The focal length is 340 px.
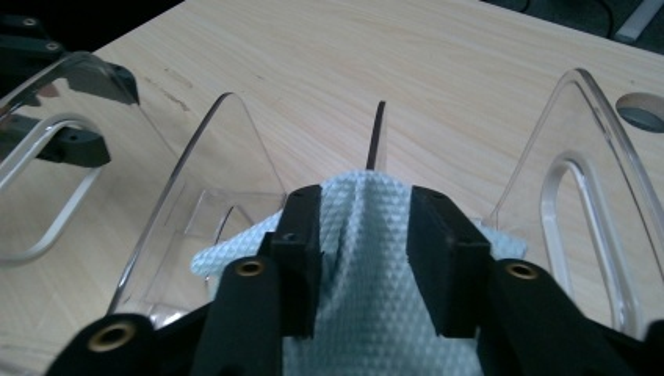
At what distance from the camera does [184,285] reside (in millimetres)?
251

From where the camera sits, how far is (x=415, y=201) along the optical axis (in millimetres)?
95

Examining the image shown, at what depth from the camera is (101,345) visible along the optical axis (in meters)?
0.050

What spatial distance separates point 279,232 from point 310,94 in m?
0.298

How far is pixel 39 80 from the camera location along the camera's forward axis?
0.160 meters

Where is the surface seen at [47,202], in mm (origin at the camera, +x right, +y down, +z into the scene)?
(-260, 14, 309)

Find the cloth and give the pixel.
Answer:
(368, 259)

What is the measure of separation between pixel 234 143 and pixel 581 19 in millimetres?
1615

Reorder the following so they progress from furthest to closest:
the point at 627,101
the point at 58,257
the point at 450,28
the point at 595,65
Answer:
the point at 450,28
the point at 595,65
the point at 627,101
the point at 58,257

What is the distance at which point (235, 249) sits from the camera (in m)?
0.116

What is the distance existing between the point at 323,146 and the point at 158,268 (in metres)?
0.168

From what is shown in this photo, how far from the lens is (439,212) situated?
0.274 ft

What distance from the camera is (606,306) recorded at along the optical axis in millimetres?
212

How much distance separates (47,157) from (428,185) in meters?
0.248

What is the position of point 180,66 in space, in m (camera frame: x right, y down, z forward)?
(-0.180, -0.145, 0.405)

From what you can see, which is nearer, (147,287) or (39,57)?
(39,57)

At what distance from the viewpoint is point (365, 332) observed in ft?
0.317

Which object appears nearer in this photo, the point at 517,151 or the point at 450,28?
the point at 517,151
